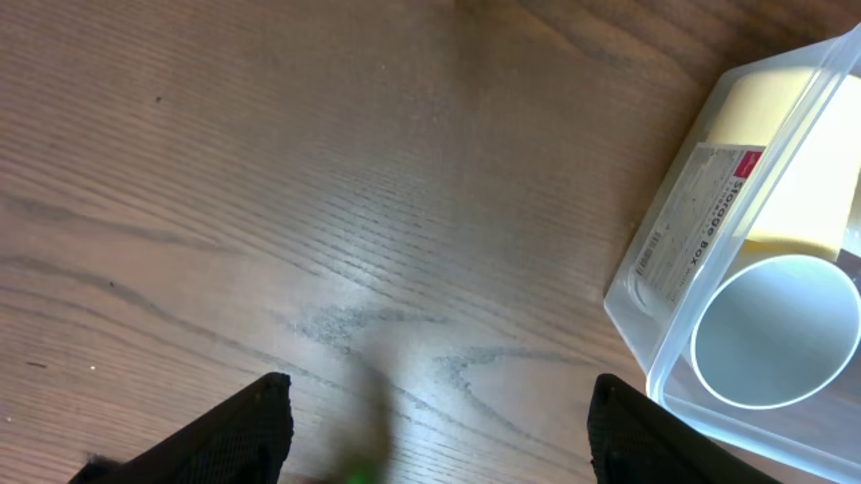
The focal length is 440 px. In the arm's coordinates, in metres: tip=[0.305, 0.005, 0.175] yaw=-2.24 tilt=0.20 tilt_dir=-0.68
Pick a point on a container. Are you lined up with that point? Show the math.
Container: at (809, 445)
Spot straight below the gripper: (432, 222)
Gap right in the image ~ 0.199 m
Gap up in the image ~ -0.102 m
Image right, in the arm's axes = (cos(yaw), sin(yaw)) = (cos(-2.24), sin(-2.24)) = (-0.620, -0.784)
Image up, in the arm's axes = (-sin(yaw), cos(yaw)) = (0.784, -0.620)
Move = gap right * image right + gap up * image up = 0.199 * (-0.620, -0.784) + (-0.102) * (0.784, -0.620) = (-0.203, -0.093) m
Goal = tip + move = (0.305, 0.005) + (-0.203, -0.093) = (0.102, -0.088) m
Distance to move = sqrt((-0.203)**2 + (-0.093)**2) = 0.223 m
Lined up (within 0.02 m)? 0.223 >= 0.02, so no
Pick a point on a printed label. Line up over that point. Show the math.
Printed label: at (719, 168)
Spot straight below the gripper: (432, 222)
Gap right in the image ~ 0.138 m
Gap up in the image ~ 0.040 m
Image right, in the arm's axes = (cos(yaw), sin(yaw)) = (cos(-2.24), sin(-2.24)) = (-0.620, -0.784)
Image up, in the arm's axes = (-sin(yaw), cos(yaw)) = (0.784, -0.620)
Move = gap right * image right + gap up * image up = 0.138 * (-0.620, -0.784) + 0.040 * (0.784, -0.620) = (-0.054, -0.133) m
Goal = tip + move = (0.305, 0.005) + (-0.054, -0.133) = (0.251, -0.128) m
Distance to move = sqrt((-0.054)**2 + (-0.133)**2) = 0.144 m
Lined up before moving (within 0.02 m)? 0.144 >= 0.02, so no
